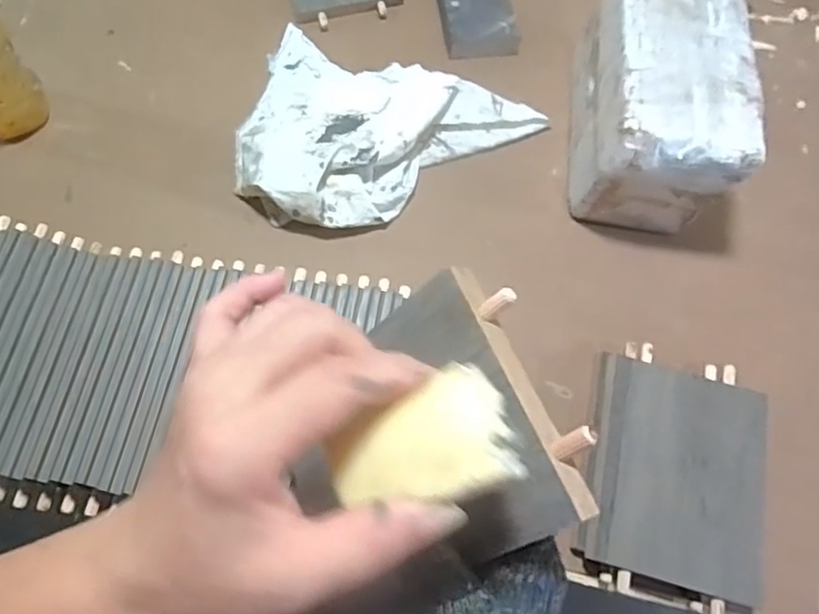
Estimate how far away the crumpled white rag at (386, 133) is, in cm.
58.4
